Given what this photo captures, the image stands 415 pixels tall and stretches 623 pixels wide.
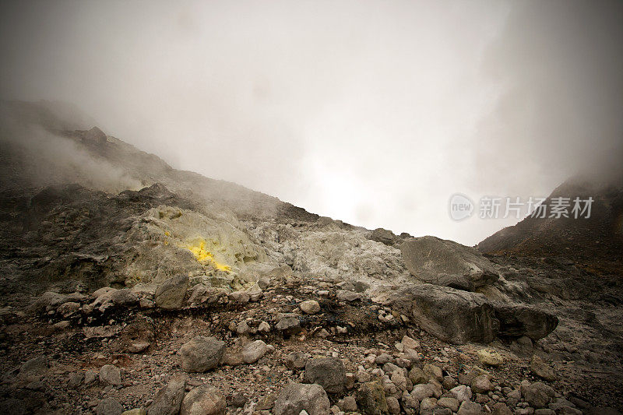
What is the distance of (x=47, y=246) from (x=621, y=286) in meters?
30.6

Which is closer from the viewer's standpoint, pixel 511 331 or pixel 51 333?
pixel 51 333

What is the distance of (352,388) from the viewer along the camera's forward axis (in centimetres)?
333

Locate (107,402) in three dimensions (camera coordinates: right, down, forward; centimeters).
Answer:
(-269, 257, 285)

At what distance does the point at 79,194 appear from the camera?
32.0ft

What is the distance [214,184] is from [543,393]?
2128 cm

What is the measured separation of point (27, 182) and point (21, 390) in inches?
482

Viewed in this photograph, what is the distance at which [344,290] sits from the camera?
6520mm

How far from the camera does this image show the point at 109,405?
9.27 ft

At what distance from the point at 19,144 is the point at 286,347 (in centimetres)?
1871

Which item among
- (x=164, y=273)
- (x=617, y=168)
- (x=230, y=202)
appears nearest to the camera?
(x=164, y=273)

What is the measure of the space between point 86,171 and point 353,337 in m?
17.2

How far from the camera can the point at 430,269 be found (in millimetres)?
9609

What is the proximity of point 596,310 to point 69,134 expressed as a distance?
112 feet

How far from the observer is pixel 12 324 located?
4.47 meters

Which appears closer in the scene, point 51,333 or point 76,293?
point 51,333

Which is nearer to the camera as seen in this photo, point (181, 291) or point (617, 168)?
point (181, 291)

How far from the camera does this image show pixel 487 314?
5.28m

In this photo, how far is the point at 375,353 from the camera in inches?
164

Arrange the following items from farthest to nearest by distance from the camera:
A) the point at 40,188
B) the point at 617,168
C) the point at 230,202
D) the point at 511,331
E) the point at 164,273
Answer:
the point at 617,168 > the point at 230,202 > the point at 40,188 > the point at 164,273 > the point at 511,331

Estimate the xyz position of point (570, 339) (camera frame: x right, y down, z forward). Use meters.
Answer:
(8.14, 4.14, 6.82)

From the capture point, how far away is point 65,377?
3.31 metres

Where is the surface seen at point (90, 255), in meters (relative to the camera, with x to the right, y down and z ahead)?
(-7.43, 1.62, 7.30)
